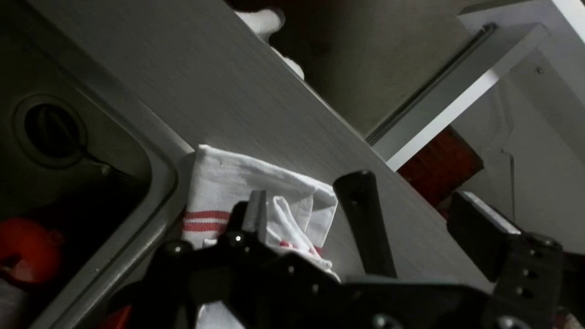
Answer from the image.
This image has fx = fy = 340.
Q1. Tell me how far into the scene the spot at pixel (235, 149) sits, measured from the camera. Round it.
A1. 32 cm.

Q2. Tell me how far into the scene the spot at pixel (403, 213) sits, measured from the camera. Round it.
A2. 34 cm.

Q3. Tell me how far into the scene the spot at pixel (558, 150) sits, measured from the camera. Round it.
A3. 47 cm.

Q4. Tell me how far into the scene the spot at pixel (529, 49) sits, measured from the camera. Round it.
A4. 35 cm.

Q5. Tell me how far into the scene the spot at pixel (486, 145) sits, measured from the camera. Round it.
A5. 48 cm.

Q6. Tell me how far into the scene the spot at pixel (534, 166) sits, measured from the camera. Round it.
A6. 48 cm.

